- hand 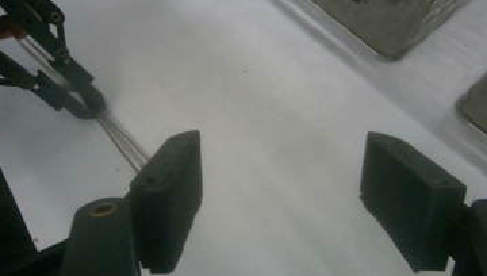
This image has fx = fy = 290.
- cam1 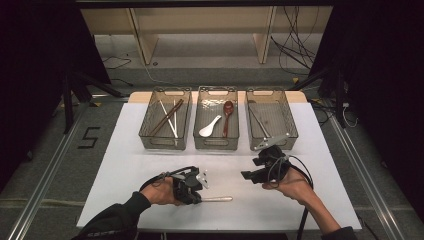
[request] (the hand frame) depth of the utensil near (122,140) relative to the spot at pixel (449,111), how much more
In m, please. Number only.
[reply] 0.033
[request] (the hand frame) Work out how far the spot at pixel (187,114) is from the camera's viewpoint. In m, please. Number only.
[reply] 0.217
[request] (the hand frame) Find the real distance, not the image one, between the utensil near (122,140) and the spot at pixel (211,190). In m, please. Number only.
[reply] 0.079
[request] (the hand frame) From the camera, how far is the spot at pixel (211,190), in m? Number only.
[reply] 0.195
